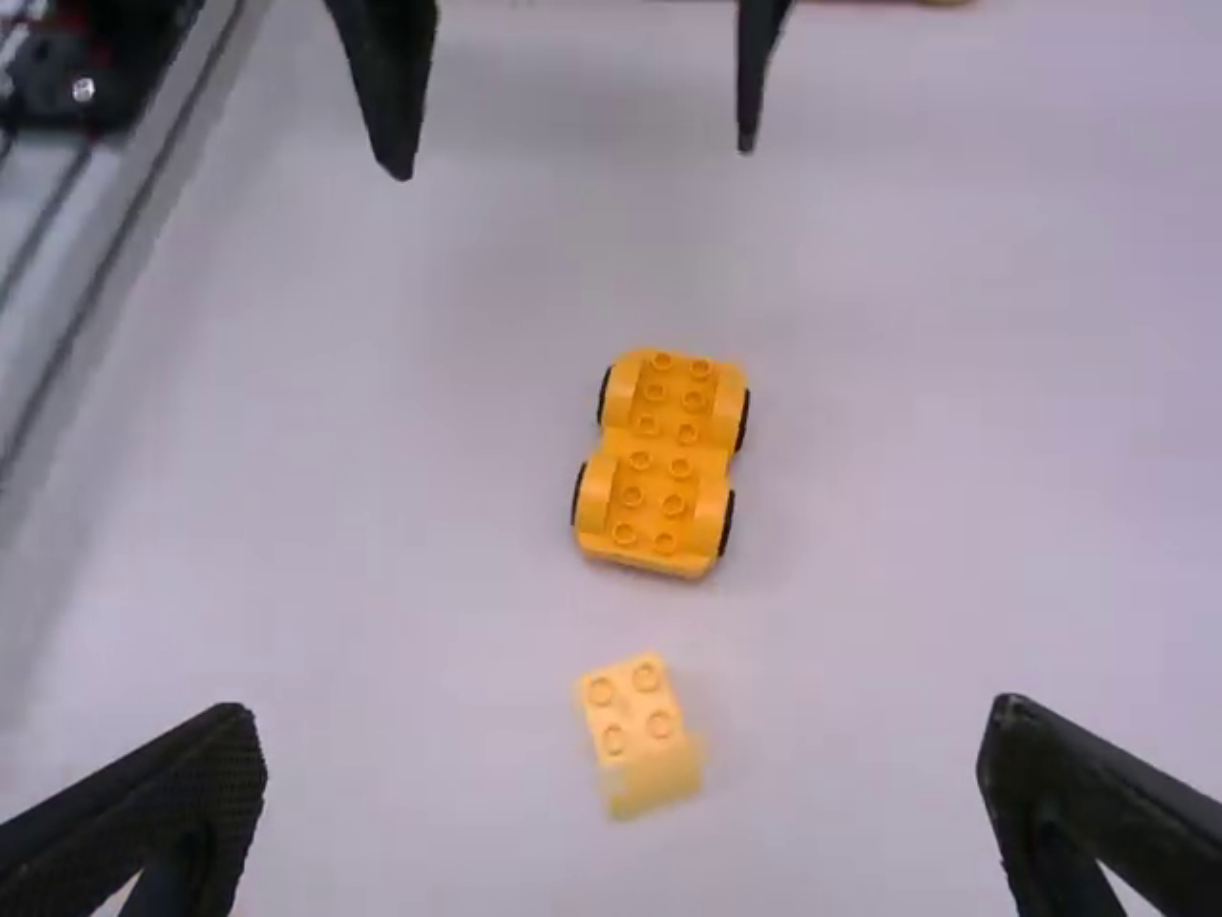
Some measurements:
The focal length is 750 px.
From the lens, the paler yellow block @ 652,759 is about 10 inches away.
